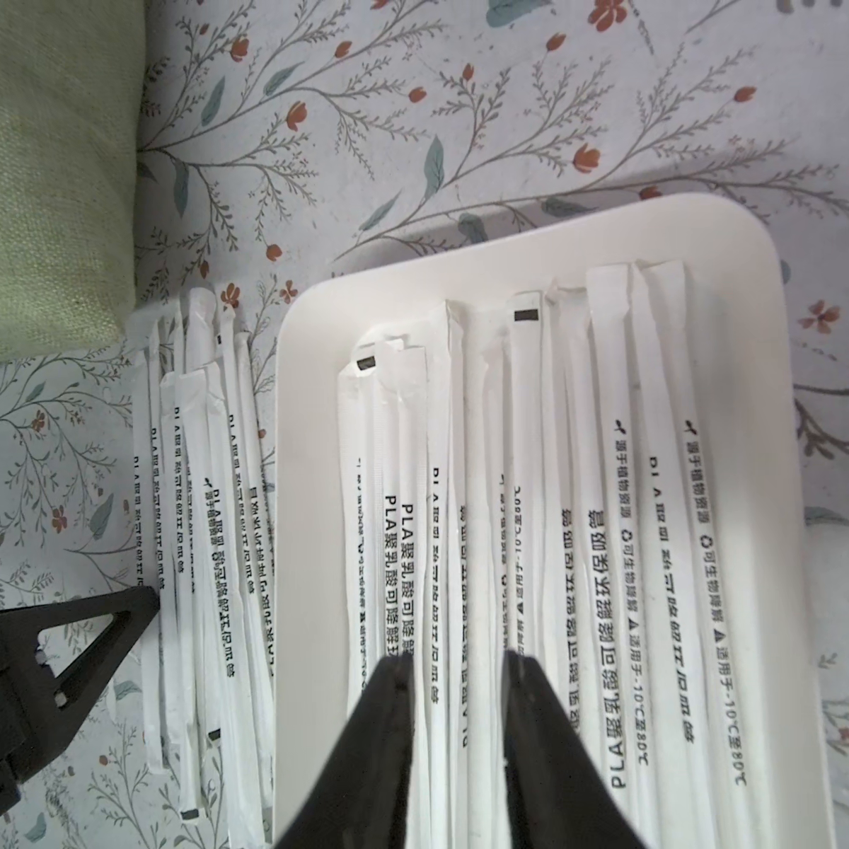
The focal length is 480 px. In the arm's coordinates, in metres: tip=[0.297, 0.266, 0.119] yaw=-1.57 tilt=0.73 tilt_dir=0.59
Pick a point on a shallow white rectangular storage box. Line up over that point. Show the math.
Shallow white rectangular storage box: pixel (704, 231)
Going straight down, the gripper lands at: (573, 588)
Error right in the image ≈ 0.051 m
Error up in the image ≈ 0.115 m
Image right, in the arm's axes = (cos(yaw), sin(yaw)) = (cos(-1.57), sin(-1.57)) = (0.001, -1.000)
Image up, in the arm's axes = (-sin(yaw), cos(yaw)) = (1.000, 0.001)
Move = error right · image right + error up · image up = 0.051 · (0.001, -1.000) + 0.115 · (1.000, 0.001) = (0.115, -0.051) m
New position = tip + move = (0.297, 0.266) + (0.115, -0.051) = (0.412, 0.215) m
Length of the move = √(0.115² + (-0.051)²) = 0.126 m
Lined up to begin with (within 0.02 m)? 0.126 ≥ 0.02, so no
